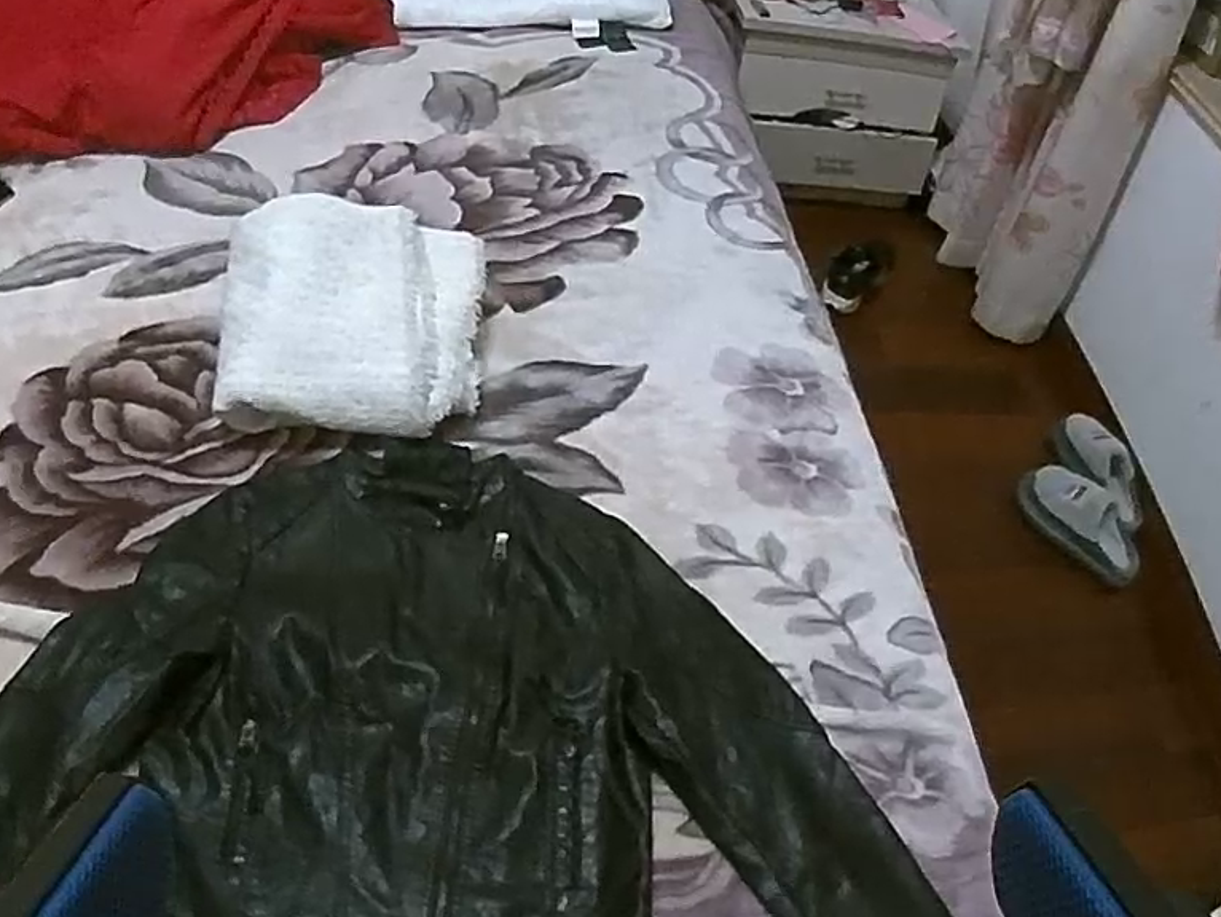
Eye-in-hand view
Query: Would the white garment located at <354, 313> be cut away before the middle if you cropped the photo bit by bit from its right side?
Result: No
Query: Suppose you trimmed away the left half of the picture. Would most of the white garment located at <354, 313> remain?
Result: No
Query: Which half of the photo, left or right, would you crop off to get rid of the part of the black garment located at <399, 681>?
Result: Left
